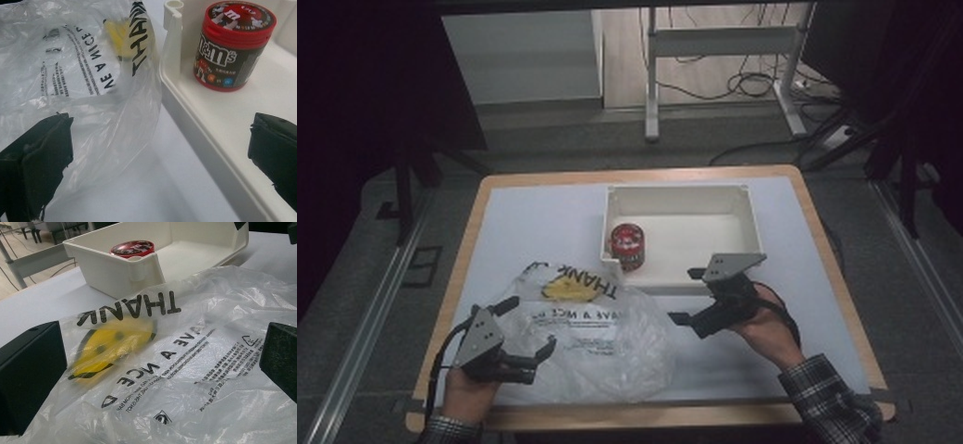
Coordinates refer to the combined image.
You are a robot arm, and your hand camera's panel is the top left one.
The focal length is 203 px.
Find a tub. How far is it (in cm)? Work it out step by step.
Pixel: (233, 43)
Edges: (200, 39), (261, 52)
Span in pixels = √((261 - 200)² + (52 - 39)²) = 62 px
True span ≈ 5.8 cm
Depth = focal length · true span / span in pixels = 203 · 5.8 / 62 = 19.0 cm
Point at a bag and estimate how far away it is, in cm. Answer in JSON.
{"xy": [61, 69], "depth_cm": 25.6}
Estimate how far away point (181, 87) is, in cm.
23.2
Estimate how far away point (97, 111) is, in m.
0.175
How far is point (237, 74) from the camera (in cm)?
20.7
